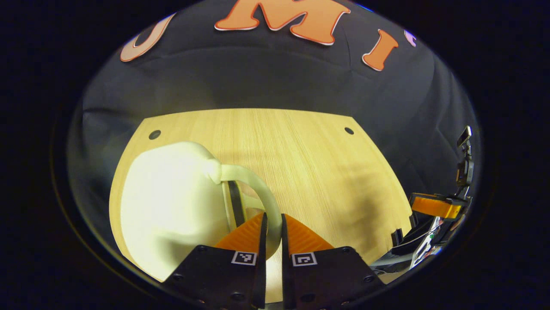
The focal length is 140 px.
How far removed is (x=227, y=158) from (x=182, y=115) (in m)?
0.367

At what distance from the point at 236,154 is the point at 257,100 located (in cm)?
28.4

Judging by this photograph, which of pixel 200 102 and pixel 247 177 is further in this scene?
pixel 200 102

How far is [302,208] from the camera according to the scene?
1.130 feet

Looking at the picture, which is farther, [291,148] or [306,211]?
[291,148]

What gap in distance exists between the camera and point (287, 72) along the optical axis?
0.401m

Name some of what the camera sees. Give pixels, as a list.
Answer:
- suitcase (172,202)

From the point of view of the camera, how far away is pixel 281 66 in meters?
0.368

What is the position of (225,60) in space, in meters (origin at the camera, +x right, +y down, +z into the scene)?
(-0.158, -0.357, 0.317)

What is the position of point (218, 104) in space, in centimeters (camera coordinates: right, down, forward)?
(-23.7, -25.6, 51.4)

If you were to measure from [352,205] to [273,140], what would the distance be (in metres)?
0.375

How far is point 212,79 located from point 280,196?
1.640ft

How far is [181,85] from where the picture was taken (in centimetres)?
35.8

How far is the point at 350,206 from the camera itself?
359 millimetres

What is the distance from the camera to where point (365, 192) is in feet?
1.299

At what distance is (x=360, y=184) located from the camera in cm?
41.6

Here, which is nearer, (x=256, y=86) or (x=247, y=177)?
(x=247, y=177)

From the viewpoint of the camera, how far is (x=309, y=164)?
0.453 metres
